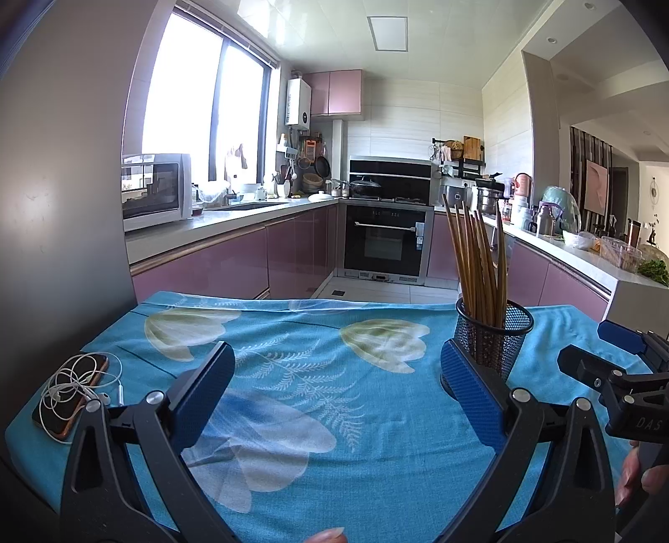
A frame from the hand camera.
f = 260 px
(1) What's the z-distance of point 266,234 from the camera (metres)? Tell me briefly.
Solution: Point 266,234 lies at roughly 1.166 metres from the camera.
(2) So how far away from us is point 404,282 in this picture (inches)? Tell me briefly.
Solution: The z-distance from the camera to point 404,282 is 97.8 inches.
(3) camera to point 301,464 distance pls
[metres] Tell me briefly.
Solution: The range from the camera to point 301,464 is 0.163 metres.
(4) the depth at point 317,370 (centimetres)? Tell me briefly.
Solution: The range from the camera to point 317,370 is 28.4 centimetres.
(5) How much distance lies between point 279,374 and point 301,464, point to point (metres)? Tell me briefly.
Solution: The distance of point 279,374 from point 301,464 is about 0.120 metres.
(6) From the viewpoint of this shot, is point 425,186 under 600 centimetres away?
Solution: Yes
